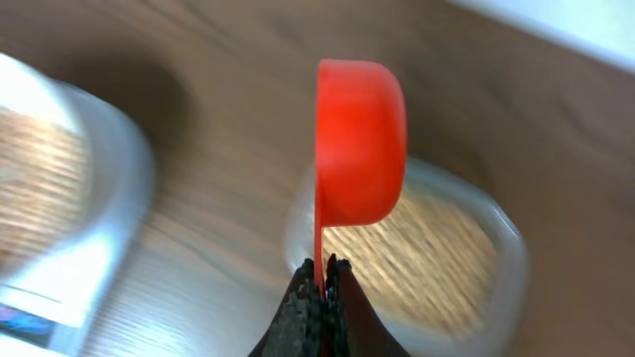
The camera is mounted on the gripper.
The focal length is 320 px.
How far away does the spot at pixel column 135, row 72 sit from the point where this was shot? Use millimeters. approximately 300 millimeters
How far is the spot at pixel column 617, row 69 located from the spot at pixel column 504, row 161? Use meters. approximately 0.174 meters
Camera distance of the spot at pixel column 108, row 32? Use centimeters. approximately 30.2 centimeters
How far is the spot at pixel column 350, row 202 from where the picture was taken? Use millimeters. approximately 100 millimeters
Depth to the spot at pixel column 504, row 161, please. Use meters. approximately 0.321 meters
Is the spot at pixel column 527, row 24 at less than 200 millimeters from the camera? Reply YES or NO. NO
